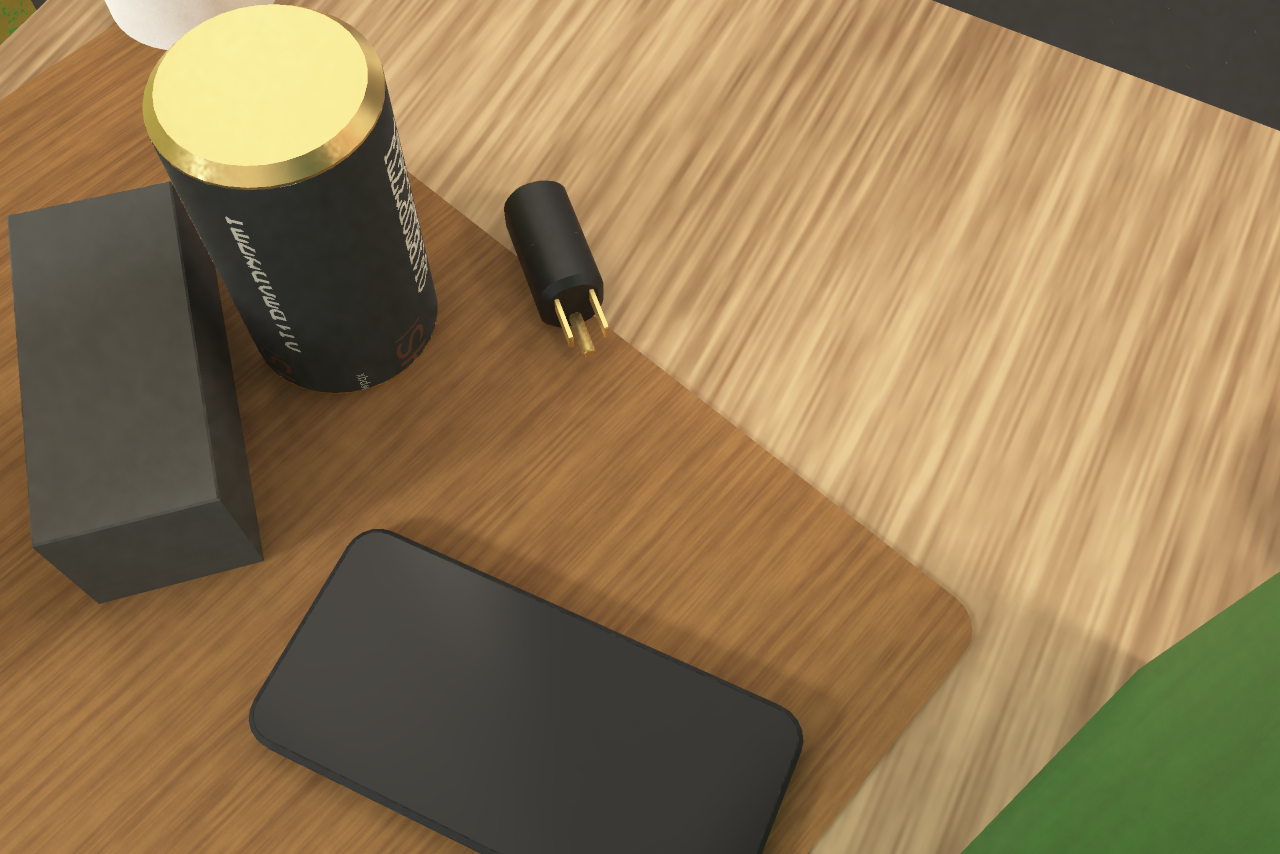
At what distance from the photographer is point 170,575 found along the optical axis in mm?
382

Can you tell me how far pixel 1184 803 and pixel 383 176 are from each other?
10.29 inches

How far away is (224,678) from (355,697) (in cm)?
4.5

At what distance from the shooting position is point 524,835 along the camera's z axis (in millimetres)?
348

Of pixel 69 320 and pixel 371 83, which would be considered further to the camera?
pixel 69 320

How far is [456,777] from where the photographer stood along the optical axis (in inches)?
13.99

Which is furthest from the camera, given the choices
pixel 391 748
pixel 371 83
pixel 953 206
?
pixel 953 206

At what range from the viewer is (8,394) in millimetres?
419

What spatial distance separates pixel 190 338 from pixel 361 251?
6.4cm

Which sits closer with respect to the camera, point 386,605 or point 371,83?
point 371,83

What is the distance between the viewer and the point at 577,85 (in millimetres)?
490

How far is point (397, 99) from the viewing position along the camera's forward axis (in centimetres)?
48.5

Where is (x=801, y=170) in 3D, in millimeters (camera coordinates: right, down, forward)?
(64, -101, 473)

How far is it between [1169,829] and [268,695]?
27.3 centimetres

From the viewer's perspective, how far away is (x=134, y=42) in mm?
494

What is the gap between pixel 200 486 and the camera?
34.9cm

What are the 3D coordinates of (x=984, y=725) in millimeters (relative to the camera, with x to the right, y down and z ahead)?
(108, 94, 375)
